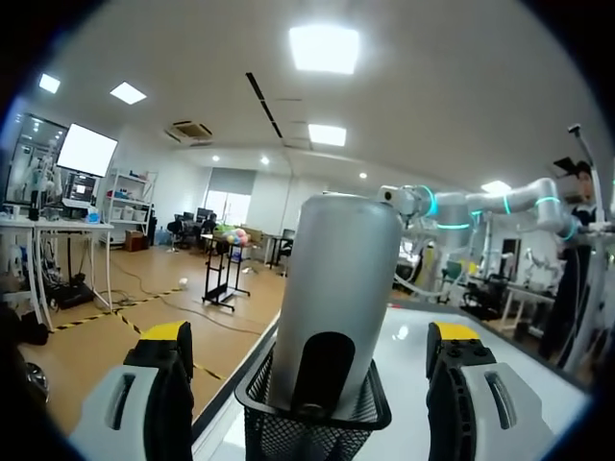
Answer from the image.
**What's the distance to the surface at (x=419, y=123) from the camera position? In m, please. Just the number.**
2.13

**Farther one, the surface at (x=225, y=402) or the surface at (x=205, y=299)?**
surface at (x=205, y=299)

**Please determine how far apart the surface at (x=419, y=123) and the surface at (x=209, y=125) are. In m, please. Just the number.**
3.48

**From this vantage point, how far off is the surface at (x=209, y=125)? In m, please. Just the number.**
2.98

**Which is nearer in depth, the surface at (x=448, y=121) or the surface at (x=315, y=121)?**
surface at (x=448, y=121)

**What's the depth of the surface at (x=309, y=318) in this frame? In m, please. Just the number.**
0.07

